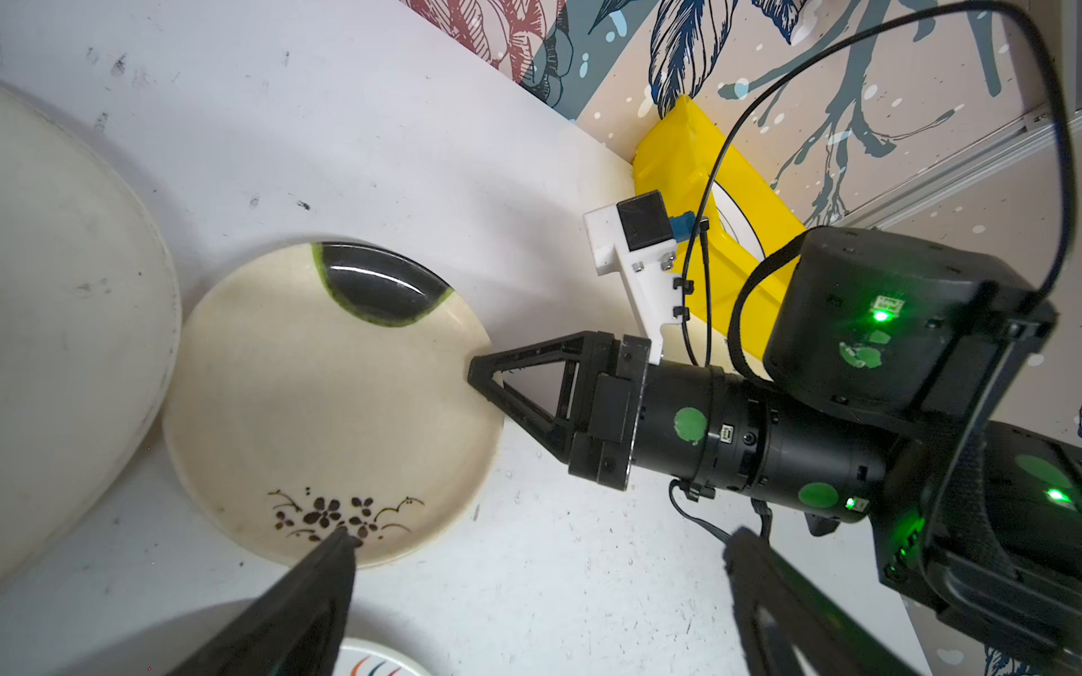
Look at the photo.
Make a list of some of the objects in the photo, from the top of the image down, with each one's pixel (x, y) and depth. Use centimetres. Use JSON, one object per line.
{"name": "yellow bag", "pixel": [749, 222], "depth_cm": 62.4}
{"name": "beige plate", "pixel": [316, 390], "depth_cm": 18.8}

